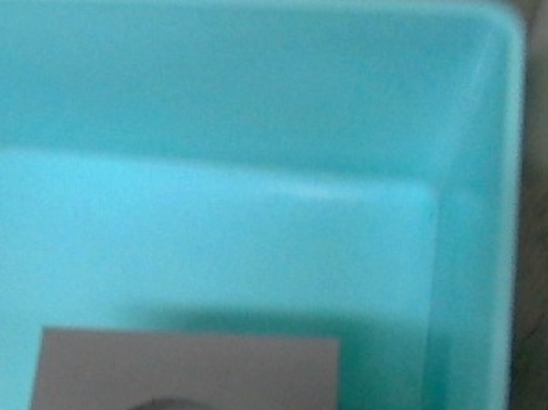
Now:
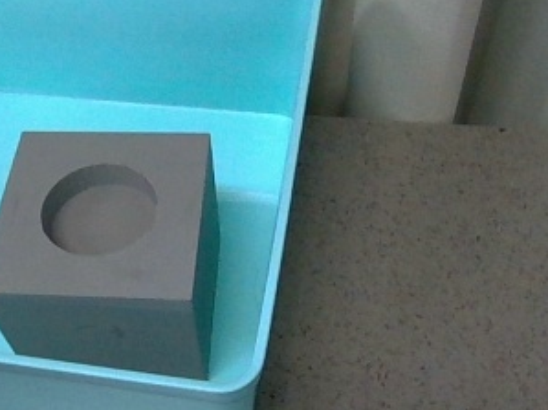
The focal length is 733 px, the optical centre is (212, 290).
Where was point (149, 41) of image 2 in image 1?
[225, 100]
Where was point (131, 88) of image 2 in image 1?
[198, 149]
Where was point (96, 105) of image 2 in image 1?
[150, 168]
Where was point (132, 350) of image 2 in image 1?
out of view
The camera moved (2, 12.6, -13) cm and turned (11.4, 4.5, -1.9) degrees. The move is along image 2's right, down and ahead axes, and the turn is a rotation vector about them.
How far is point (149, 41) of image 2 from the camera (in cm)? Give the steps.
Same point in image 1: (225, 100)
Lens distortion: small
Corrected for the turn = (225, 100) rotated by (-11.4, -4.5, 1.9) degrees = (171, 249)
Disparity in y = 249 − 41 = 208 px
Pixels from centre = 249 − 290 = -41 px
Depth = (focal length × move down − pixels from centre × move ahead) / disparity = (733 × 12.6 − (-41) × (-13)) / 208 = (9235.8 − 533) / 208 = 8702.8 / 208 = 41.8 cm
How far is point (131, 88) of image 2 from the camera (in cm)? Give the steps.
Same point in image 1: (198, 149)
Lens distortion: small
Corrected for the turn = (198, 149) rotated by (-11.4, -4.5, 1.9) degrees = (143, 295)
Disparity in y = 295 − 88 = 207 px
Pixels from centre = 295 − 290 = 5 px
Depth = (focal length × move down − pixels from centre × move ahead) / disparity = (733 × 12.6 − 5 × (-13)) / 207 = (9235.8 − (-65)) / 207 = 9300.8 / 207 = 44.9 cm
